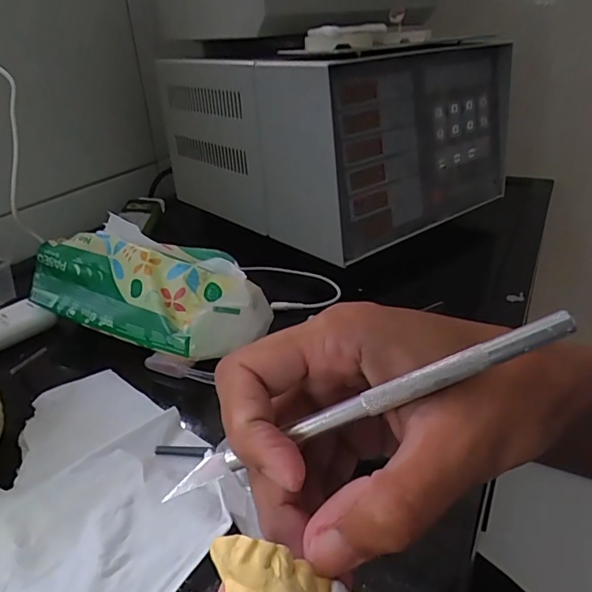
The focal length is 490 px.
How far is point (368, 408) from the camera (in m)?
0.152
